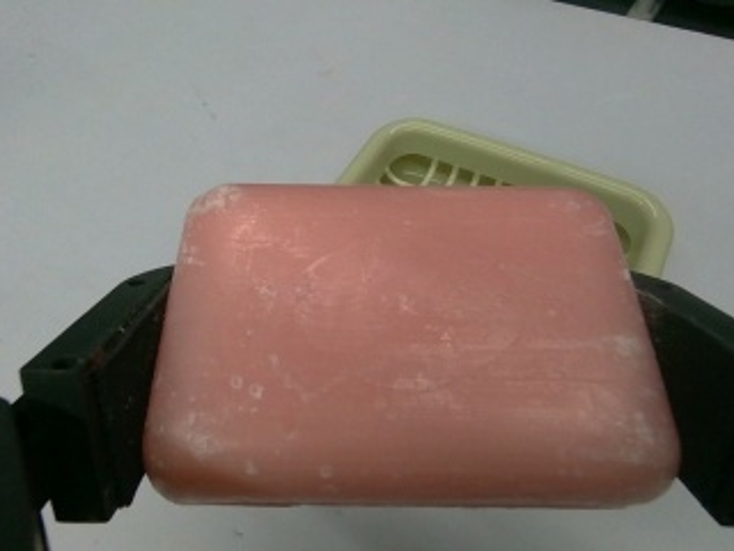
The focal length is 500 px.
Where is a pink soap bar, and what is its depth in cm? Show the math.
Position in the image: (407, 354)
Edges: (162, 343), (650, 347)
Apparent span = sqrt((650 - 162)**2 + (347 - 343)**2) = 488 px
True span ~ 7.2 cm
Distance from the camera = focal length * true span / apparent span = 500 * 7.2 / 488 = 7.4 cm
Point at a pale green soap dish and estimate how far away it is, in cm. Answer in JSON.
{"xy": [416, 154], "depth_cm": 22.2}
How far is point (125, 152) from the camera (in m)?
0.273
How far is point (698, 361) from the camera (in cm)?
7.1
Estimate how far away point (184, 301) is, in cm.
7.6
